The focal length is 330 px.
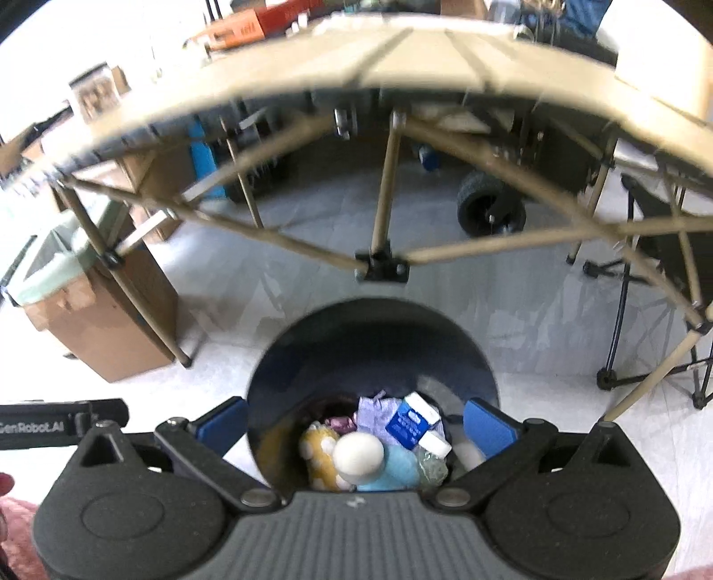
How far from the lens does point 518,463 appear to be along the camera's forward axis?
2.59 inches

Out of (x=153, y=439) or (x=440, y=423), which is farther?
(x=440, y=423)

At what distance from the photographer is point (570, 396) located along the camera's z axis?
0.512 meters

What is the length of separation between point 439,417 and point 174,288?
69.4cm

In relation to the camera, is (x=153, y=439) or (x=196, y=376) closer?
(x=153, y=439)

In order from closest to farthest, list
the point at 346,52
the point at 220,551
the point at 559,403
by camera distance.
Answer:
the point at 220,551
the point at 346,52
the point at 559,403

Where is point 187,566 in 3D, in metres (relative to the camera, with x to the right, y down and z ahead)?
(-0.026, 0.037, 0.035)

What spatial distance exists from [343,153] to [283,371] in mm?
1040

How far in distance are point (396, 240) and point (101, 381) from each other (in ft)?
2.676

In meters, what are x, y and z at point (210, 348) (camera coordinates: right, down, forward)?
(-0.314, 0.057, 0.653)

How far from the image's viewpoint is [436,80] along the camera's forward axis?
100 millimetres

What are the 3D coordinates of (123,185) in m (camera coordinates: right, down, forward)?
(-0.678, -0.390, 0.719)

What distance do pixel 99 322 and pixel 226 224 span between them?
1.355 ft

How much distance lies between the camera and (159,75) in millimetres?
424

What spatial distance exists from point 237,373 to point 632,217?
0.855 meters

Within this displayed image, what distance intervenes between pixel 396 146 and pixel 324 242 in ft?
1.596

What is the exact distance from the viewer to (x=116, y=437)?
0.067 metres

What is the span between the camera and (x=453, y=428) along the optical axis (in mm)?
403

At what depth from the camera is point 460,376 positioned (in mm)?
340

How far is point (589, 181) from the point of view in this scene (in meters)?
0.723

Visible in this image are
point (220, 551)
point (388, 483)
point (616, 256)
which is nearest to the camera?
point (220, 551)

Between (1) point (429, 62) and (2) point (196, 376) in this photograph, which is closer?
(1) point (429, 62)

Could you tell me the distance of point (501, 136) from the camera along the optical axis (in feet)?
1.916
